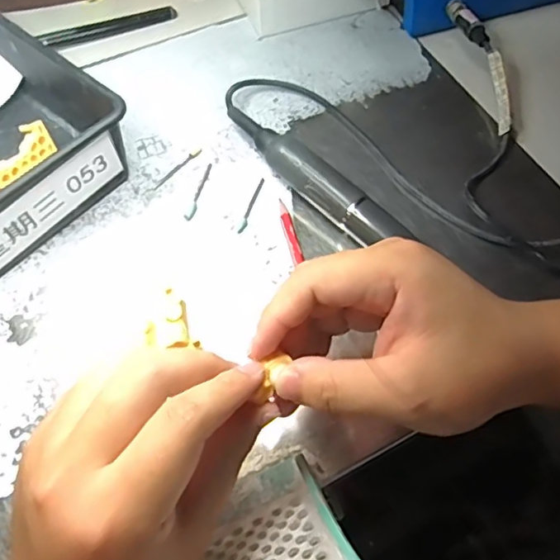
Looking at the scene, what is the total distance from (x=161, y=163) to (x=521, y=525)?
15.55 inches

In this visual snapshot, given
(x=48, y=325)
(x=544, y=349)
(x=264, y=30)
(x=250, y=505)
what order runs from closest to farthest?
(x=544, y=349), (x=250, y=505), (x=48, y=325), (x=264, y=30)

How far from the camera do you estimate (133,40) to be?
0.471 m

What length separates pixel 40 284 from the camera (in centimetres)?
36.0

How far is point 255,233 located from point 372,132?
122mm

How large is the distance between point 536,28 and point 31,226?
44.6 cm

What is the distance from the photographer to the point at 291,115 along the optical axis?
420 mm

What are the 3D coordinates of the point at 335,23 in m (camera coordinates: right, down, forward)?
(0.048, -0.224, 0.468)

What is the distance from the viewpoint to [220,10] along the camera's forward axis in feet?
1.584

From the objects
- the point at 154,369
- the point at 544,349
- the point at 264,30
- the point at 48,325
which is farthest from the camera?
the point at 264,30

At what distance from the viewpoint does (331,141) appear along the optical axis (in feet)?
1.335

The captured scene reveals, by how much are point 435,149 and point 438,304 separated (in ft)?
0.683

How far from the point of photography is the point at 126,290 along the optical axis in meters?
0.350

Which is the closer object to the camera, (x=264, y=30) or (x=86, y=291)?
(x=86, y=291)

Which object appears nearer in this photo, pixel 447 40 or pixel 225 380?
pixel 225 380

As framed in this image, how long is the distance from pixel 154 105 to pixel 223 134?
0.064 meters

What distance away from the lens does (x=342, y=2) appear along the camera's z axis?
449 millimetres

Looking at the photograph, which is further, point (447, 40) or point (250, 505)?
point (447, 40)

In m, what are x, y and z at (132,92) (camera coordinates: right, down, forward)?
(-0.118, -0.151, 0.441)

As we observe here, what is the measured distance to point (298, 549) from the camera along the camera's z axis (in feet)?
0.820

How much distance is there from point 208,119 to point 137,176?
7.1 cm

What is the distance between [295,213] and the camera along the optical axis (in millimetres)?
375

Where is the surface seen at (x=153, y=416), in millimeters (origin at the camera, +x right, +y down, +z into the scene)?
(-46, 49, 210)
